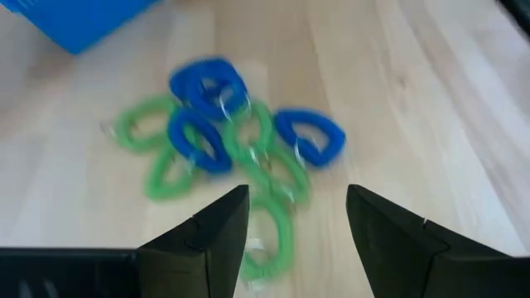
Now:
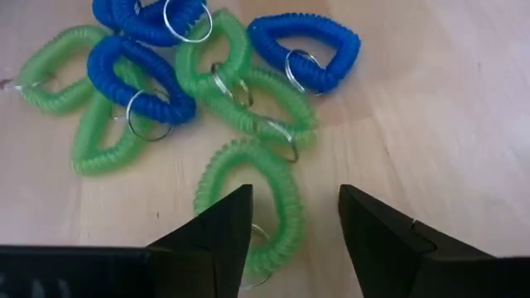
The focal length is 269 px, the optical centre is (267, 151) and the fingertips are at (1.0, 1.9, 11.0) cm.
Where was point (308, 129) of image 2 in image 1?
[305, 191]
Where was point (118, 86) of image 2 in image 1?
[186, 145]
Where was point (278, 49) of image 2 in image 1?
[292, 133]
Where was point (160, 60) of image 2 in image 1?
[213, 129]
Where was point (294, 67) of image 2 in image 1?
[300, 147]
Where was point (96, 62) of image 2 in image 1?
[172, 124]
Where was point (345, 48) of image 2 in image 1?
[336, 141]
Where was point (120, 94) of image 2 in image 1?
[186, 150]
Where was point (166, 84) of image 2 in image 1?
[215, 146]
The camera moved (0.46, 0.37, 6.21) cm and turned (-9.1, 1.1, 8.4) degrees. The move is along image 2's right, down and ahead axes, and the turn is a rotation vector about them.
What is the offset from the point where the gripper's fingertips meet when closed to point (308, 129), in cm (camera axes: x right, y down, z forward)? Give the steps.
Match in image 1: (305, 191)
Lens distortion: small
Without the rotation = (305, 191) rotated by (9.1, -1.1, -8.4) degrees = (302, 143)
Parallax in y = 143 - 129 = 14 px
Pixels from centre = 143 - 151 = -8 px
Depth = (focal length * move down - pixels from centre * move ahead) / parallax = (269 * 0.37 - (-8) * 6.21) / 14 = (99.53 - (-49.68)) / 14 = 149.21 / 14 = 10.7 cm
Right of the camera = (x - centre x) * depth / focal length = (308 - 267) * 10.7 / 269 = 1.6 cm
Down from the camera = (y - centre y) * depth / focal length = (129 - 151) * 10.7 / 269 = -0.9 cm
From the fingertips = (right, down, depth) - fingertips = (1.6, -0.9, 10.7) - (1.0, 1.9, 11.0) = (0.6, -2.8, -0.3) cm
Is that point where the fingertips would close? no
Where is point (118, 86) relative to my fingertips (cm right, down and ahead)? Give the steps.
Match in image 1: (186, 145)
Lens distortion: small
Without the rotation = (186, 145) rotated by (9.1, -1.1, -8.4) degrees = (176, 114)
Parallax in x = 176 - 118 = 58 px
Pixels from centre = 176 - 267 = -91 px
Depth = (focal length * move right - pixels from centre * move ahead) / parallax = (269 * 0.46 - (-91) * 6.21) / 58 = (123.74 - (-565.11)) / 58 = 688.85 / 58 = 11.9 cm
Right of the camera = (x - centre x) * depth / focal length = (118 - 267) * 11.9 / 269 = -6.6 cm
Down from the camera = (y - centre y) * depth / focal length = (86 - 151) * 11.9 / 269 = -2.9 cm
From the fingertips = (right, down, depth) - fingertips = (-6.6, -2.9, 11.9) - (1.0, 1.9, 11.0) = (-7.6, -4.8, 0.9) cm
Is that point where the fingertips would close? no
